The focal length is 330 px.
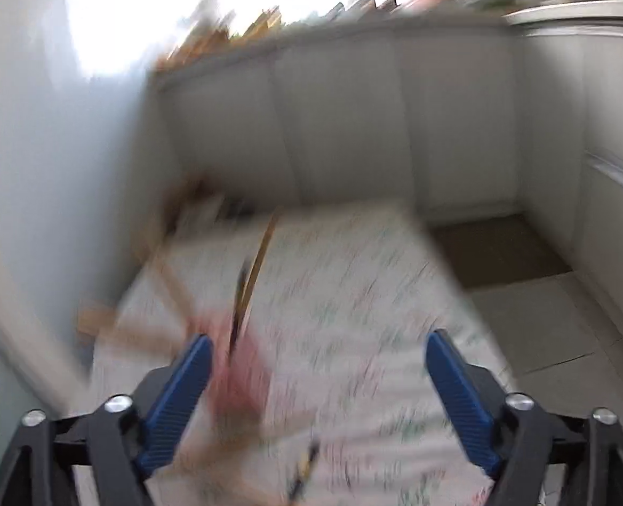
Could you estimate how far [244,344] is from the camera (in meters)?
0.32

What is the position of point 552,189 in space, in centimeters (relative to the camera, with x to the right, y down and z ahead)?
(73.6, -19.6, 79.5)

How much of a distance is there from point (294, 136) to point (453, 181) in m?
0.55

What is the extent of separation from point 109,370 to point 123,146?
0.60m

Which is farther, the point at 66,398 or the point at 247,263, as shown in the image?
the point at 247,263

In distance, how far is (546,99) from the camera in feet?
2.28

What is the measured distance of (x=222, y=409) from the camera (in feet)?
1.11

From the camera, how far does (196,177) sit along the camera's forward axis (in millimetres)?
974

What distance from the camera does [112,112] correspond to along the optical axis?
0.70 metres

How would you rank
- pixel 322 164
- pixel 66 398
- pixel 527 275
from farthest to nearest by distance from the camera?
pixel 322 164
pixel 527 275
pixel 66 398

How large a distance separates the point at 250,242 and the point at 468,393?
2.028 feet

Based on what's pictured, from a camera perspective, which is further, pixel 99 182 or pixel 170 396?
pixel 99 182

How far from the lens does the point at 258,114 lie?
97.4 centimetres

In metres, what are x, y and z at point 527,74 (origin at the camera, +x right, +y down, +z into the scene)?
(0.673, -0.562, 0.756)

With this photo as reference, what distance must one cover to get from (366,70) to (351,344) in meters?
0.82

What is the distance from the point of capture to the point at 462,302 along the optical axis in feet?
1.39

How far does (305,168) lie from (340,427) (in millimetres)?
886

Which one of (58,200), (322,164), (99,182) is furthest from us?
(322,164)

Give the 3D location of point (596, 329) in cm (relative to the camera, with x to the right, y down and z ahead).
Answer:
(71.7, 19.5, 58.3)

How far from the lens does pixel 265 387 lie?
0.36 meters

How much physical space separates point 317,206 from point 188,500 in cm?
98.8

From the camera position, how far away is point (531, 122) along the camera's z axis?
828 mm

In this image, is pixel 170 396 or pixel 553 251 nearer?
pixel 170 396
